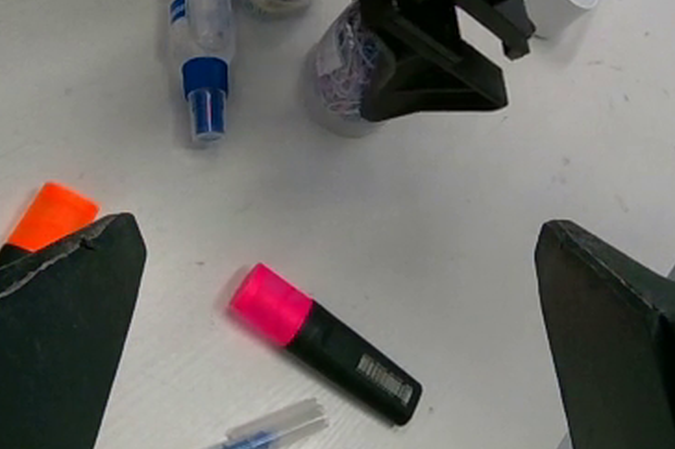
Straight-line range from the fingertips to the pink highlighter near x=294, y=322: 198 millimeters.
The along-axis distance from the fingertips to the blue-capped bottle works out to 202 millimeters.
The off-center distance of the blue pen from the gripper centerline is 21 millimeters left.
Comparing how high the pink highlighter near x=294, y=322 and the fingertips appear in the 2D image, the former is lower.
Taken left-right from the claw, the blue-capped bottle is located 78 millimeters left.
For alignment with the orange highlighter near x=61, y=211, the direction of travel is left.
